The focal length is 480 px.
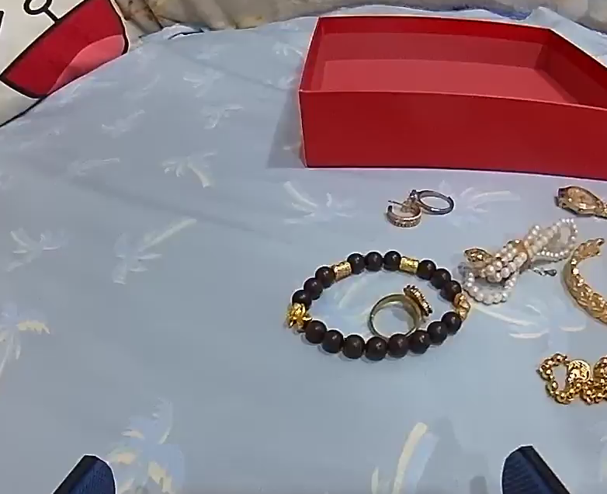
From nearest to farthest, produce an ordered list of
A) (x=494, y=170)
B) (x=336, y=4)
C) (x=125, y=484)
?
(x=125, y=484)
(x=494, y=170)
(x=336, y=4)

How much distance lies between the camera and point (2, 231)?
0.268 meters

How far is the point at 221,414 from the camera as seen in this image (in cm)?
15.4

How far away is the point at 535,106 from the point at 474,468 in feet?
0.678

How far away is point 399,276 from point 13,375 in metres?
0.174

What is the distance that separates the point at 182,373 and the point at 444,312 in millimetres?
105

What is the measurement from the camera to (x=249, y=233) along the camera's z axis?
0.778ft

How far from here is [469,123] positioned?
0.848 ft

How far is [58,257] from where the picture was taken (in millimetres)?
237

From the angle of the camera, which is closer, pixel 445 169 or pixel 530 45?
pixel 445 169

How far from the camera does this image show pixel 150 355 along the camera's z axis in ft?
0.582

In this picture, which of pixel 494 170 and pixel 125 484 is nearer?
pixel 125 484

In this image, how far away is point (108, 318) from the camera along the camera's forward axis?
0.196 metres

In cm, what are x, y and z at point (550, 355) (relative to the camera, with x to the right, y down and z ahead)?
(9.5, 3.9, 16.1)

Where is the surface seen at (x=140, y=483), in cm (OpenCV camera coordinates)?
(-5.3, 7.4, 13.3)

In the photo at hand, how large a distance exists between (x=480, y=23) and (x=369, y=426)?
1.426ft

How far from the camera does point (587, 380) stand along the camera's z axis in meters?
0.149

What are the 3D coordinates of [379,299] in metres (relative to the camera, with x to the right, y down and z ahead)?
(0.031, 0.021, 0.189)

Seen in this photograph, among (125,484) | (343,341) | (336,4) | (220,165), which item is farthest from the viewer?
(336,4)

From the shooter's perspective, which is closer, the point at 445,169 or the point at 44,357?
the point at 44,357

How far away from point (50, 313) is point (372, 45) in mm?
394

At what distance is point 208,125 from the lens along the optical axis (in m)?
0.360

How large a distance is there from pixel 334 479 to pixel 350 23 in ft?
1.418
